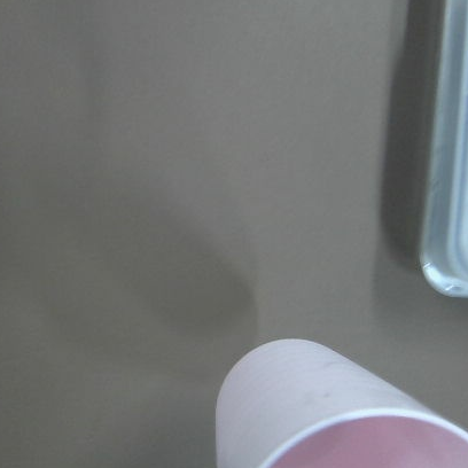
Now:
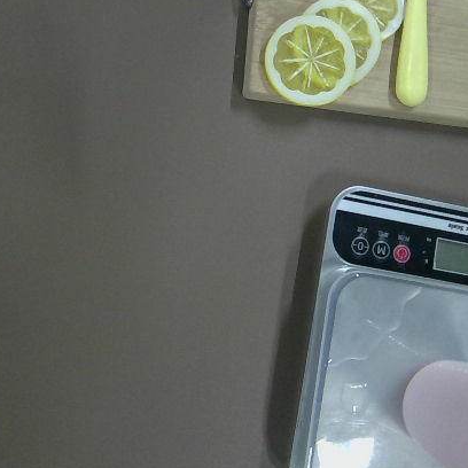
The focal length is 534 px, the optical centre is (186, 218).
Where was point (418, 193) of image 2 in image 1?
out of view
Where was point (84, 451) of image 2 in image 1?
[139, 250]
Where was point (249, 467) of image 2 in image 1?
[361, 262]
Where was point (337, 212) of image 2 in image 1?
out of view
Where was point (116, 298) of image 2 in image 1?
[163, 41]
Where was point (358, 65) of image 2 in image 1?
out of view
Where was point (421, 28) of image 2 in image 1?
out of view
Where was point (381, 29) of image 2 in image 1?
out of view
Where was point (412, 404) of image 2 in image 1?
out of view
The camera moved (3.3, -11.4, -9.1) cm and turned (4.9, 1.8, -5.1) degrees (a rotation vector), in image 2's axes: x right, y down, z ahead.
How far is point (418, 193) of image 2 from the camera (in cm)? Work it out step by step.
Same point in image 1: out of view, so can't triangulate
Depth ≈ 37.6 cm
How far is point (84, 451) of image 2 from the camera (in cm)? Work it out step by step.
Same point in image 1: (139, 250)
Lens distortion: small
With the camera's turn undone = (139, 250) rotated by (-4.9, -1.8, 5.1) degrees = (117, 291)
Disparity in y = 291 - 451 = -160 px
Pixels from centre = 291 - 218 = 73 px
Depth = (focal length · move down - pixels from centre · move ahead) / disparity = (534 · (-11.4) - 73 · (-9.1)) / (-160) = (-6087.6 - (-664.3)) / (-160) = -5423.3 / (-160) = 33.9 cm
